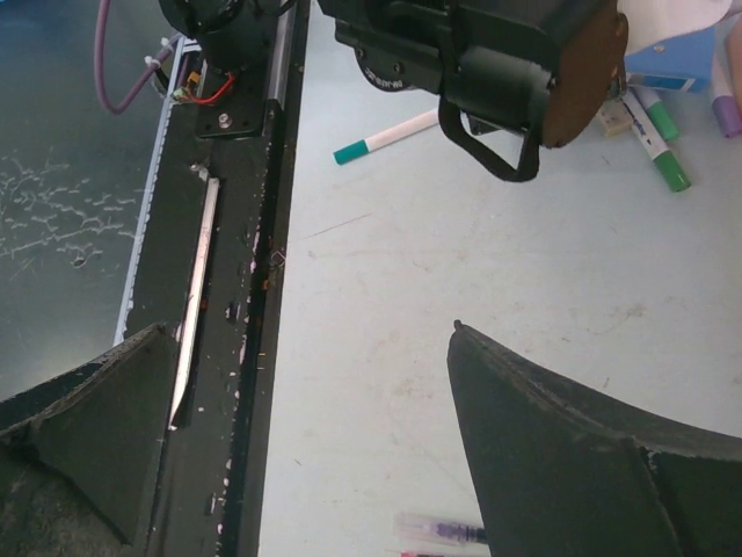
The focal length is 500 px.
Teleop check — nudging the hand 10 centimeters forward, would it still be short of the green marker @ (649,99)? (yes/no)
Yes.
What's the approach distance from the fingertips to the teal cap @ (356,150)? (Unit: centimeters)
~28.9 centimeters.
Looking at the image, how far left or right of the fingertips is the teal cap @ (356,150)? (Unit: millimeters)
40 millimeters to the right.
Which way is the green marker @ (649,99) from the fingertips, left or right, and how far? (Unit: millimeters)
266 millimeters to the right.
